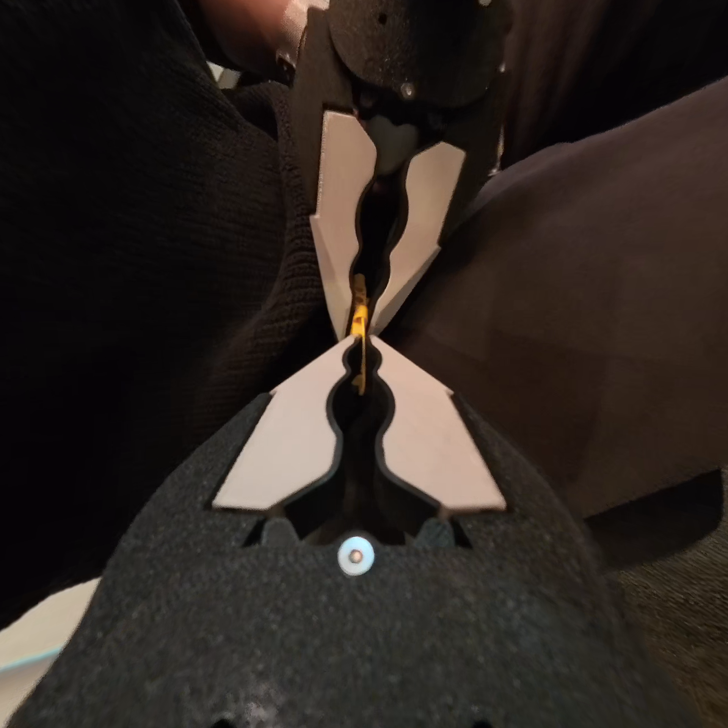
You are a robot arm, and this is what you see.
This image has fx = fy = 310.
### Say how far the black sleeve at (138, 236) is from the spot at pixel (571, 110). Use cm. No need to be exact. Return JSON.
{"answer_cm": 28}

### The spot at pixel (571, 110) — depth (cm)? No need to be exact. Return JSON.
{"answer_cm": 21}

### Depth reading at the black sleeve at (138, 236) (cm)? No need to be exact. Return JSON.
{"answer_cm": 14}

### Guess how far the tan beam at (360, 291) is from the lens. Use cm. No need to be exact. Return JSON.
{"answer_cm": 16}

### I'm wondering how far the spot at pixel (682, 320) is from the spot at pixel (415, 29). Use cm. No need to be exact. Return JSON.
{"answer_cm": 15}

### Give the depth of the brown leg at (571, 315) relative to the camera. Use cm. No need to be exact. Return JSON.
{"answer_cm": 13}

